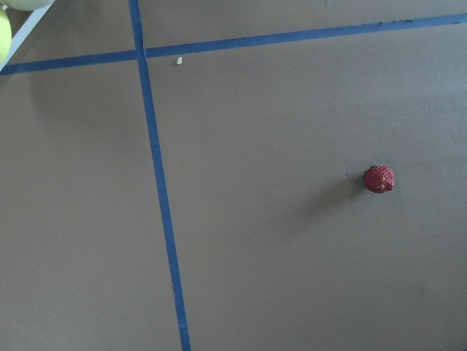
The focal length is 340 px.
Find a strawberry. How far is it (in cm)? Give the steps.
Location: (379, 178)
Endpoints: (378, 165), (378, 192)
Size in pixels = 192 − 165 = 27 px
True size ≈ 2.9 cm
Distance = focal length × true size ÷ size in pixels = 340 × 2.9 ÷ 27 = 36.5 cm
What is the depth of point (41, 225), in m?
0.360
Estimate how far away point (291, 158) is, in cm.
37.7
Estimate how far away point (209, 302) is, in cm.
38.1
